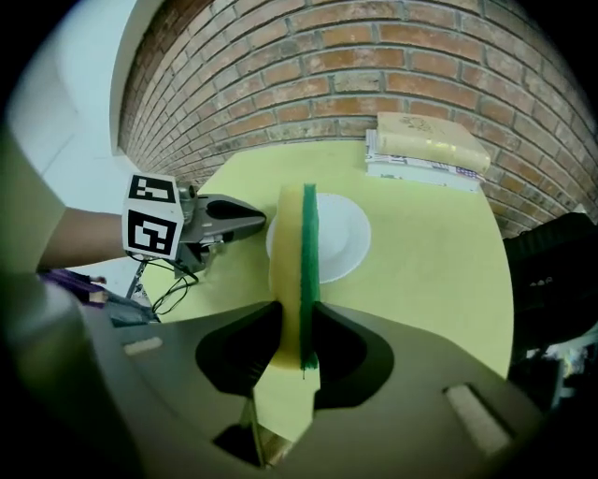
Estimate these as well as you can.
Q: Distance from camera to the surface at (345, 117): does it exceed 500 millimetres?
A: No.
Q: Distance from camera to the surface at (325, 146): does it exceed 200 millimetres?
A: Yes.
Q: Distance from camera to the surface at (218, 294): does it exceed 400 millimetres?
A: No.
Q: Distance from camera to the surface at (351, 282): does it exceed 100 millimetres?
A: Yes.
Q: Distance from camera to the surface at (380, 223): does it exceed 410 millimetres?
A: No.
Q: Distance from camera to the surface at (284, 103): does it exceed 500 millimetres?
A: No.
